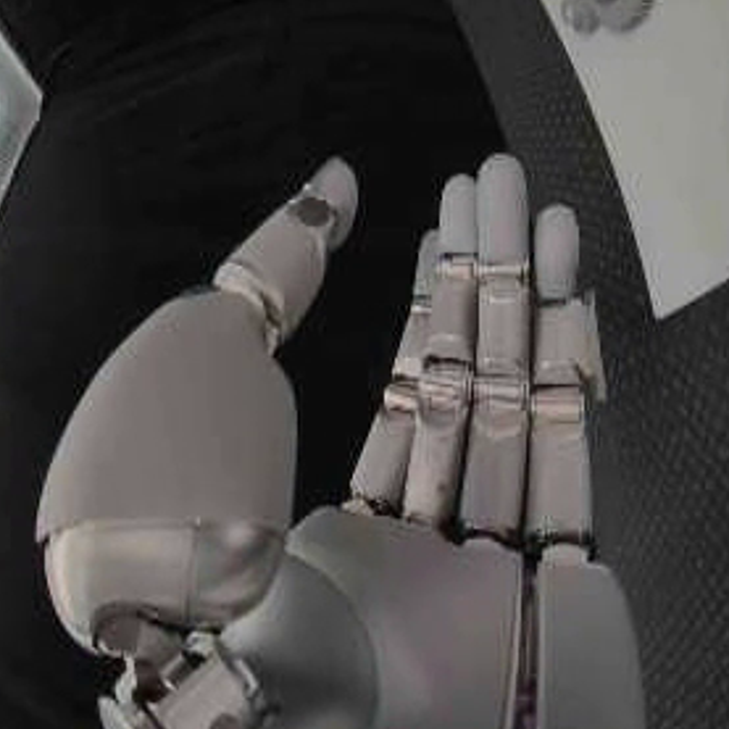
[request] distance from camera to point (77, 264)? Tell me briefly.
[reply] Point (77, 264) is at a depth of 862 millimeters.
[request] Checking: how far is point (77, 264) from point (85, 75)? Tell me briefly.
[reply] Point (85, 75) lies at a distance from point (77, 264) of about 859 millimeters.
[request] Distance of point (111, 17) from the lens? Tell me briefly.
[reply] Measured from the camera, point (111, 17) is 1013 millimeters away.
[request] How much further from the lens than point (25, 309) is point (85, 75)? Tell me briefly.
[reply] The difference in camera distance, point (85, 75) minus point (25, 309), is 193 millimeters.
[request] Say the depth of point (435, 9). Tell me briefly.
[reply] Point (435, 9) appears at a camera distance of 938 millimeters.
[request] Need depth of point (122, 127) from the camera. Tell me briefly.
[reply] In this image, the depth of point (122, 127) is roughly 954 millimeters.
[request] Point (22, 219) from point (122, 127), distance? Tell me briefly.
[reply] Point (122, 127) lies at a distance from point (22, 219) of about 527 millimeters.
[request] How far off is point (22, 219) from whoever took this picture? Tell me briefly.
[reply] From where the picture was taken, point (22, 219) is about 928 millimeters away.
